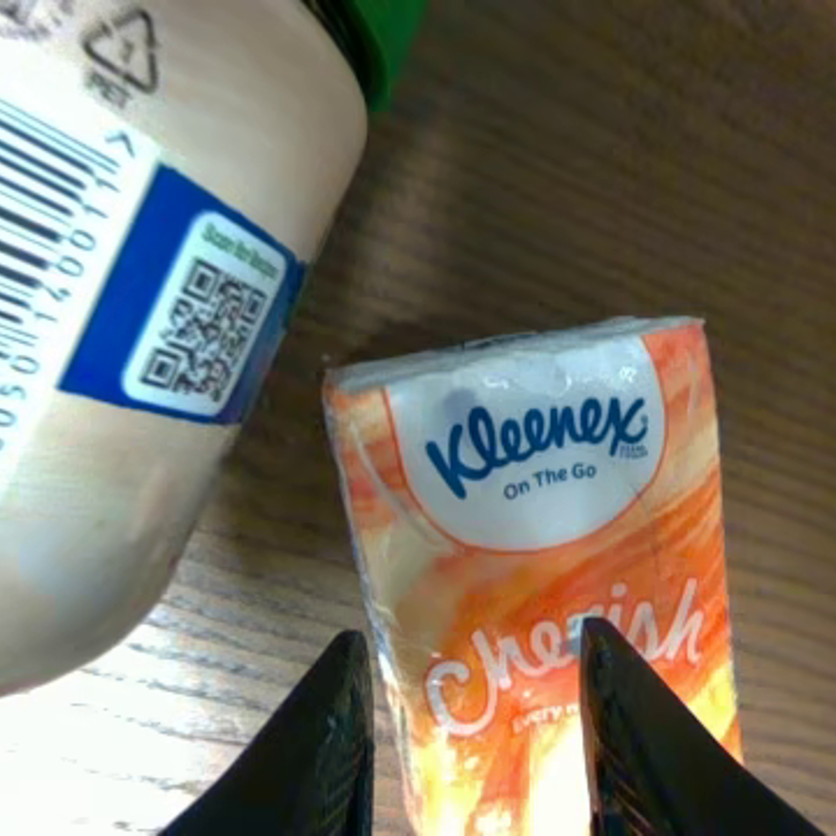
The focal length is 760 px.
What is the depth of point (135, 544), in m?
0.062
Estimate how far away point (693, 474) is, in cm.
10.0
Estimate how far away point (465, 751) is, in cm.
9.5
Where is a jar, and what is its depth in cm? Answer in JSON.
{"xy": [38, 175], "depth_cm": 4.6}
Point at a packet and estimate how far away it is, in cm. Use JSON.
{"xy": [523, 444], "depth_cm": 9.0}
